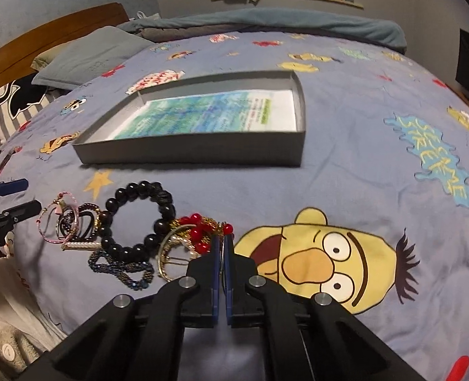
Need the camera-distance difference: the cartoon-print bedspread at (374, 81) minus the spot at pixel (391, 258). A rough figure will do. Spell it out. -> Twenty-two centimetres
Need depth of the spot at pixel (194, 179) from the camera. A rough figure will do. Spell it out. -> Nineteen centimetres
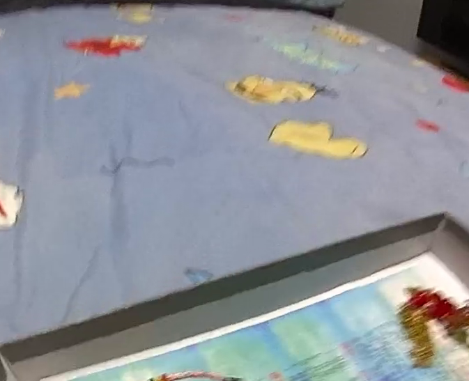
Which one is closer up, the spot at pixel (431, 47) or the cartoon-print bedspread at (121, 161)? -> The cartoon-print bedspread at (121, 161)
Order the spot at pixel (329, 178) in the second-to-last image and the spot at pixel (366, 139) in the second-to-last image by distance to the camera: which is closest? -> The spot at pixel (329, 178) in the second-to-last image
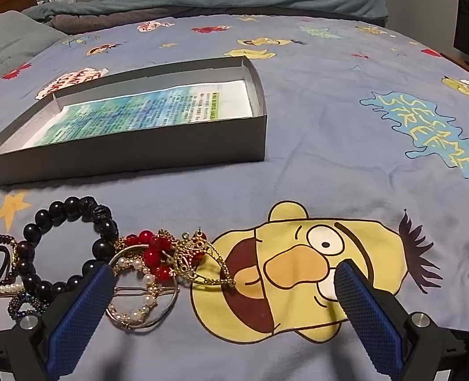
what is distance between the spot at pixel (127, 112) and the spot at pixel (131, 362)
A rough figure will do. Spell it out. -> Twenty-seven centimetres
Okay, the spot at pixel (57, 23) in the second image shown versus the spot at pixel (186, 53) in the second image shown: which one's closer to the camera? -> The spot at pixel (186, 53) in the second image shown
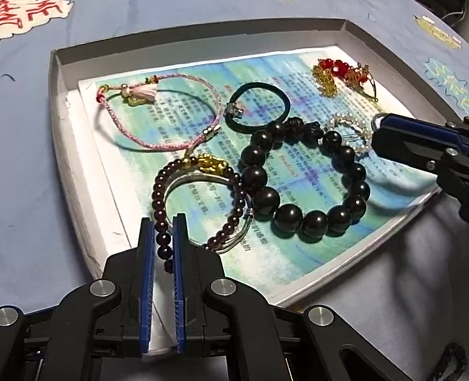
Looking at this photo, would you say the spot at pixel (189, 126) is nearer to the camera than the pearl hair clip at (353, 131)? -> Yes
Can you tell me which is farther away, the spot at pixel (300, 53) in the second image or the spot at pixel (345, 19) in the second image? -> The spot at pixel (345, 19) in the second image
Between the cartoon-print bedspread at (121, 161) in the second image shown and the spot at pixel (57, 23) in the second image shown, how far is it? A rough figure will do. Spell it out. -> Fifty-eight centimetres
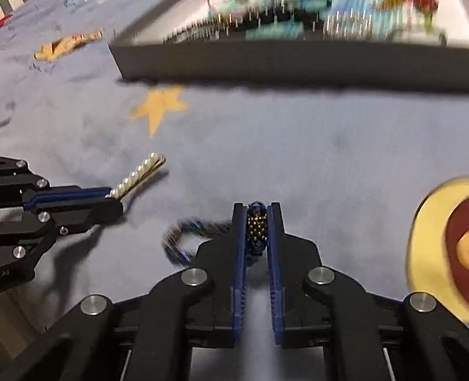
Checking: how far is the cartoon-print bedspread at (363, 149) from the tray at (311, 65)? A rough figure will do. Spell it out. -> Six centimetres
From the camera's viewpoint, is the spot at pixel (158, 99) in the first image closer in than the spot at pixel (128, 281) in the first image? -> No
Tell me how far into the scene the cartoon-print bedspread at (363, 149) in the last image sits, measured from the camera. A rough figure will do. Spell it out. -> Fifteen centimetres
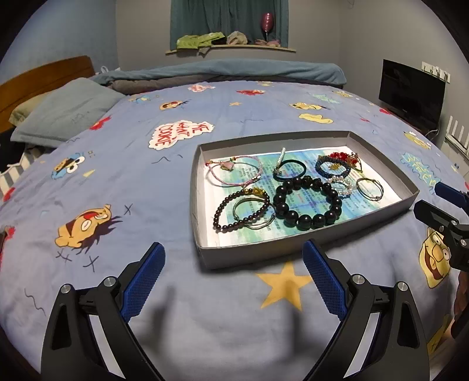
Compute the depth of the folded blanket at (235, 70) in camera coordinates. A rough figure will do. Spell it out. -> Ninety-six centimetres
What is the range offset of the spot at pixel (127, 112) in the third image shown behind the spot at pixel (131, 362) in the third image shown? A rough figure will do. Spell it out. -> Nineteen centimetres
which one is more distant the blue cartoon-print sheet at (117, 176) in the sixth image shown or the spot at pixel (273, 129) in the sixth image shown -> The spot at pixel (273, 129) in the sixth image shown
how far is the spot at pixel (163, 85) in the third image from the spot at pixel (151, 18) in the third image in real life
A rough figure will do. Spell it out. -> Ninety-seven centimetres
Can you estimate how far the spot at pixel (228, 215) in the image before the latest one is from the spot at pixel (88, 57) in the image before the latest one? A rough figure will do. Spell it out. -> Twenty-six centimetres
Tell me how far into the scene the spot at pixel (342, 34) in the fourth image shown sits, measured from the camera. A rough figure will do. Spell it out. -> Thirty centimetres
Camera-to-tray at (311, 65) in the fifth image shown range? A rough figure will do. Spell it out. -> Eighteen centimetres
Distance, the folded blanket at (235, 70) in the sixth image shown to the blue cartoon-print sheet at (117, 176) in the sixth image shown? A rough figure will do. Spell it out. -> One hundred four centimetres
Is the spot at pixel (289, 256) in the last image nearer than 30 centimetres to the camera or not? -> Yes
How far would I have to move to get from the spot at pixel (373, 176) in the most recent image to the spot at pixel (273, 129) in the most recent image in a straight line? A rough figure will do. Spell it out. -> Twenty-three centimetres
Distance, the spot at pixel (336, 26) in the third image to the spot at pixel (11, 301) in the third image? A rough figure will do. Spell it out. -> One hundred five centimetres
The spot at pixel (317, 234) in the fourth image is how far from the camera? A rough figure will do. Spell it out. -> Sixteen centimetres
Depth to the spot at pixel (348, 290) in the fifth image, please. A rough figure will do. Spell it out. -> Eight centimetres
